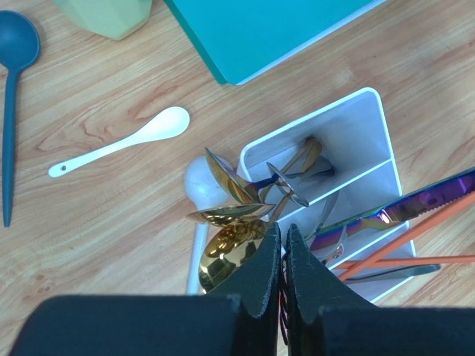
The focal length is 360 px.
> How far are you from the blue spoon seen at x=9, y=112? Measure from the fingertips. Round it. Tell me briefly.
approx 28 centimetres
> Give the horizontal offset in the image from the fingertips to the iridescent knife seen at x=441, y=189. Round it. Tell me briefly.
10 centimetres to the right, roughly.
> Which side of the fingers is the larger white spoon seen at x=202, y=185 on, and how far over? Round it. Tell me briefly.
Approximately 7 centimetres to the left.
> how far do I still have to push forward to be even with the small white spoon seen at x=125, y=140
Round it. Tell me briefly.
15 centimetres along the approach axis.
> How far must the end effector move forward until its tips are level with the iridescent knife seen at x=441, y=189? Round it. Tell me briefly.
7 centimetres or so.
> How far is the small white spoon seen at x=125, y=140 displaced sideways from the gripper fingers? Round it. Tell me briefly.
From here, 14 centimetres to the left.
